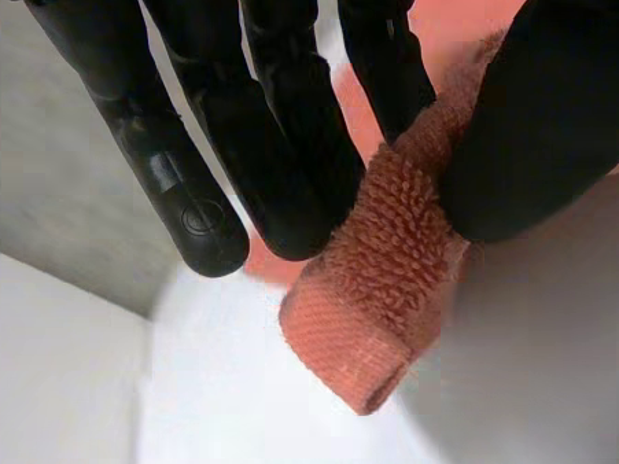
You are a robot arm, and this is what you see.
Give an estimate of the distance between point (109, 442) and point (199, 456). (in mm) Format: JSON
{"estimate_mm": 137}
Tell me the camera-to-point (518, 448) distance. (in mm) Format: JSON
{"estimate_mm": 151}
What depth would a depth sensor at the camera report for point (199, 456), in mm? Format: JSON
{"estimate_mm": 329}
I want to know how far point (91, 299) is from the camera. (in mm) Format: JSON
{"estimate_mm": 636}
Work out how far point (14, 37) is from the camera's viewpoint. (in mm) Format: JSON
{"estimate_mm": 572}
